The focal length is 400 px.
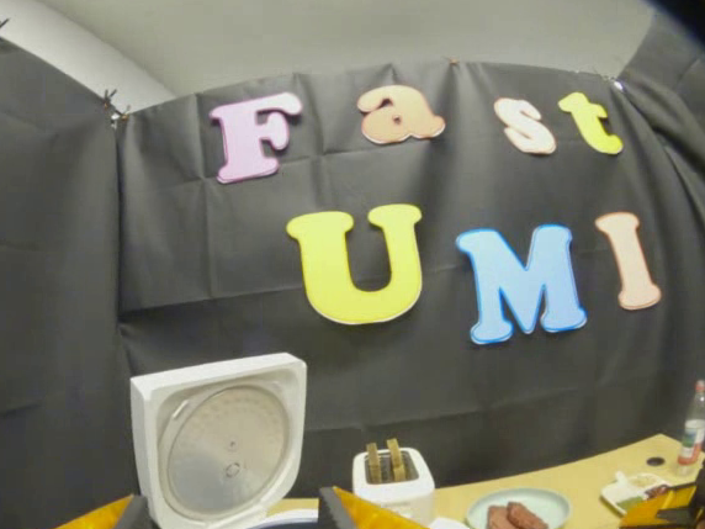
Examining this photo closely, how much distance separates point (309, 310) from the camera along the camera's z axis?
990 millimetres

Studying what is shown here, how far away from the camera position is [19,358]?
1.945 ft

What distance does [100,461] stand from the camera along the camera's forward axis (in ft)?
2.371

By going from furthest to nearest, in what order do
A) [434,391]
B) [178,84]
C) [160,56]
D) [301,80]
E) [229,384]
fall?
[178,84], [160,56], [301,80], [434,391], [229,384]

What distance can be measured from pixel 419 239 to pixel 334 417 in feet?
1.822

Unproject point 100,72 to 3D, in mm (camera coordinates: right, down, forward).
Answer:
(-1474, -1564, 1943)

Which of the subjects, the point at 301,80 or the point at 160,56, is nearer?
the point at 301,80

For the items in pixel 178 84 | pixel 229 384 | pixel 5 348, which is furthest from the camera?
pixel 178 84

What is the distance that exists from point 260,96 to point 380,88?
0.394m

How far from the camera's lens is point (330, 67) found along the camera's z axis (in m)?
1.254

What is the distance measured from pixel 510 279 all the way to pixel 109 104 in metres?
1.538

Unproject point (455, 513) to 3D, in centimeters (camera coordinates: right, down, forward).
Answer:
(25.9, 54.0, 64.0)

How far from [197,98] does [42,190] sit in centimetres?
69.6

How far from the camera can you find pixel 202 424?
0.404 metres

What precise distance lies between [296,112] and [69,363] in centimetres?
105.7

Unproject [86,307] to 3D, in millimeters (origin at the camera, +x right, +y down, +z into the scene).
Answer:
(-694, 112, 860)

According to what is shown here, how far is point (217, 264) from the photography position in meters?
1.039

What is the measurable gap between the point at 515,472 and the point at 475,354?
15.09 inches

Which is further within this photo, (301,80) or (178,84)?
(178,84)

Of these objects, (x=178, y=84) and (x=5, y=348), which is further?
(x=178, y=84)

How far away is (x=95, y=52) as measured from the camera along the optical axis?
1921 millimetres

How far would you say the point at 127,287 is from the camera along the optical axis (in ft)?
3.375

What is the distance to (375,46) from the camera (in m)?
2.433
